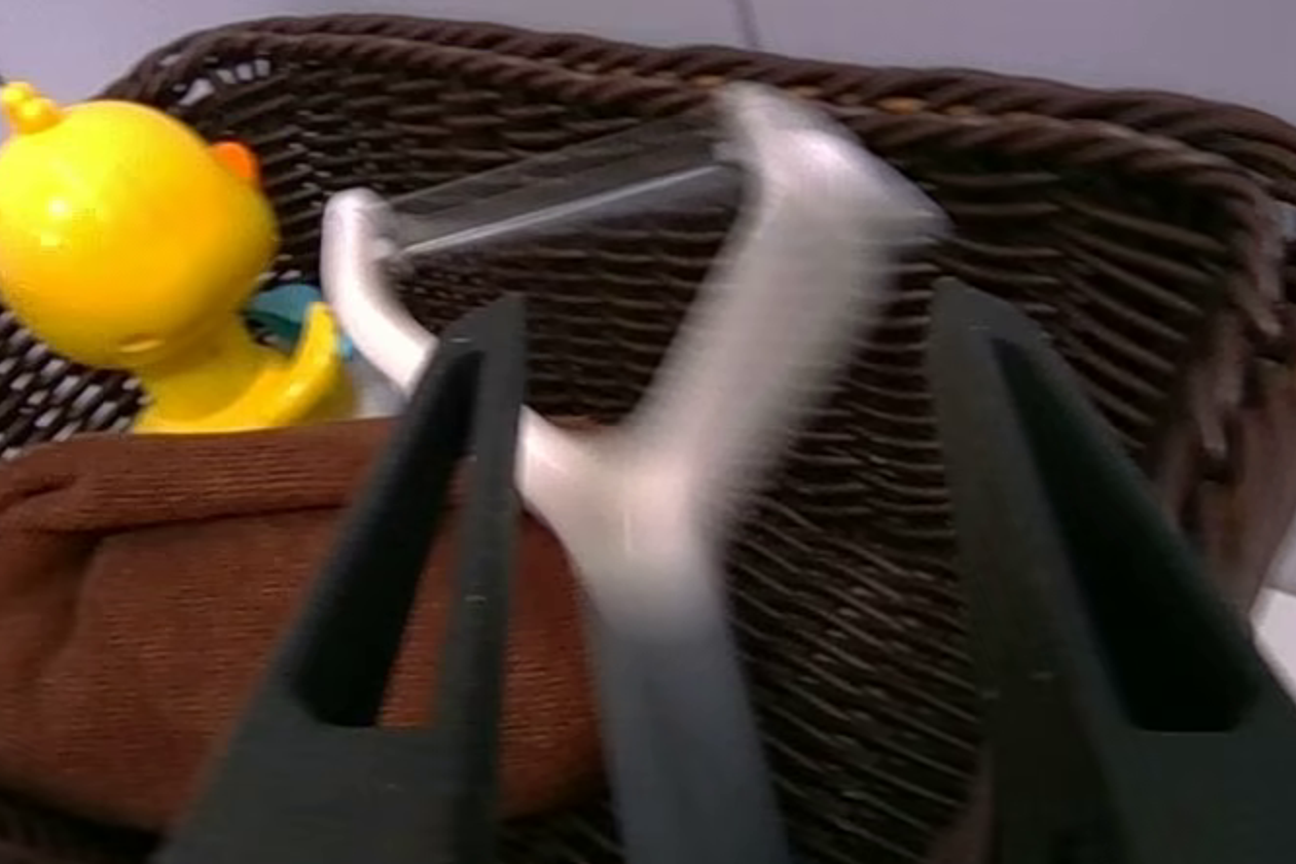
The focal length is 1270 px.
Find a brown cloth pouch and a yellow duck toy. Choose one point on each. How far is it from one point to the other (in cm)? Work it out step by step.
Brown cloth pouch: at (135, 633), depth ≈ 20.7 cm
Yellow duck toy: at (135, 252), depth ≈ 25.7 cm
Difference across the image ≈ 7.1 cm
Depth difference = 25.7 - 20.7 = 5.0 cm
Straight-line distance = √(difference across the image² + depth difference²) = √(7.1² + 5.0²) = 8.7 cm
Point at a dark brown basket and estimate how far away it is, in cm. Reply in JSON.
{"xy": [1108, 265], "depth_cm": 19.1}
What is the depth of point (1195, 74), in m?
0.18
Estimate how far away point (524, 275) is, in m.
0.30
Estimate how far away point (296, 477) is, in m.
0.21
